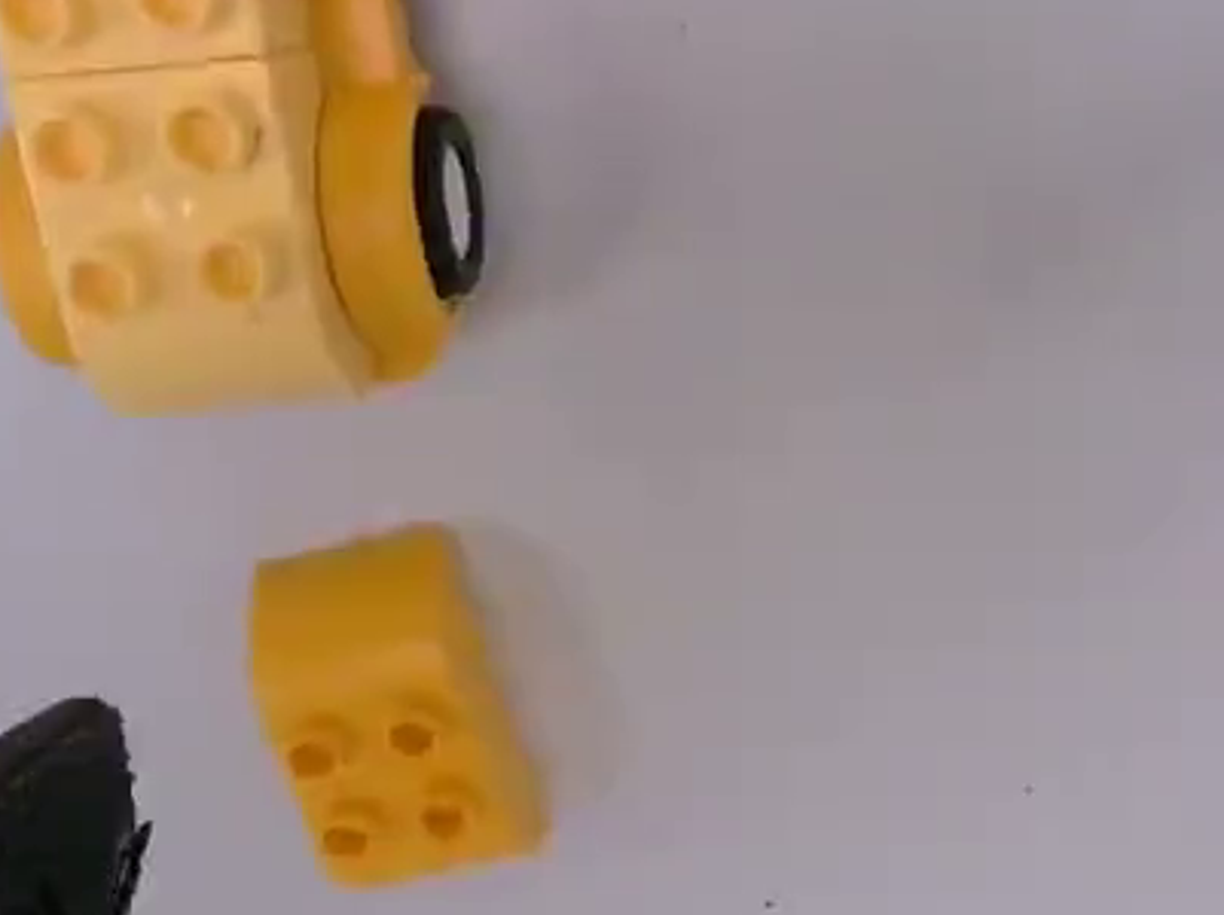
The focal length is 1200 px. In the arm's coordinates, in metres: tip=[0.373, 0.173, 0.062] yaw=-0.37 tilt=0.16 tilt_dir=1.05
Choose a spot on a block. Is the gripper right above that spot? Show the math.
Block: at (383, 718)
Where the gripper would land: (690, 364)
Error right in the picture ≈ -0.048 m
Error up in the picture ≈ -0.050 m
Picture right, in the arm's axes = (cos(yaw), sin(yaw)) = (cos(-0.37), sin(-0.37)) = (0.932, -0.362)
Picture up, in the arm's axes = (-sin(yaw), cos(yaw)) = (0.362, 0.932)
Move = error right * picture right + error up * picture up = -0.048 * (0.932, -0.362) + (-0.050) * (0.362, 0.932) = (-0.063, -0.029) m
Goal = tip + move = (0.373, 0.173) + (-0.063, -0.029) = (0.310, 0.144) m
Distance to move = sqrt((-0.063)^2 + (-0.029)^2) = 0.069 m
Lined up (within 0.02 m)? 0.069 >= 0.02, so no
